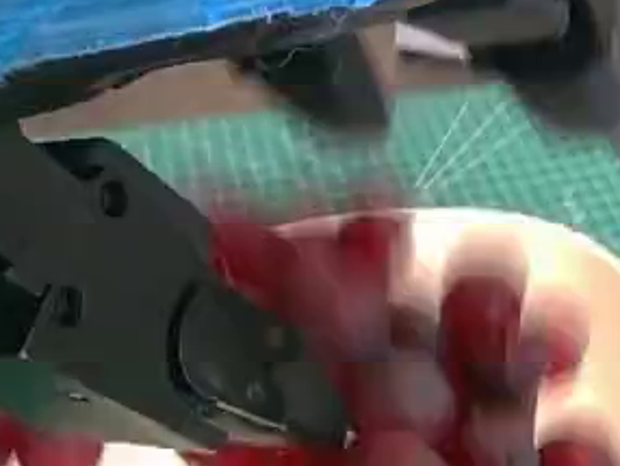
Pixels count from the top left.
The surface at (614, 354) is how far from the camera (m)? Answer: Around 0.321 m
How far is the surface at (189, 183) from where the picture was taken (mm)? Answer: Around 437 mm
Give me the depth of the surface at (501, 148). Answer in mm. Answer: Around 453 mm
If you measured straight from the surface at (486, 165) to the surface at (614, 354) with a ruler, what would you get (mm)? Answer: Around 150 mm
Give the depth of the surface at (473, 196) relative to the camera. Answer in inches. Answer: Around 16.8 in
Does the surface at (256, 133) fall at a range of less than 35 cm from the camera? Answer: Nope
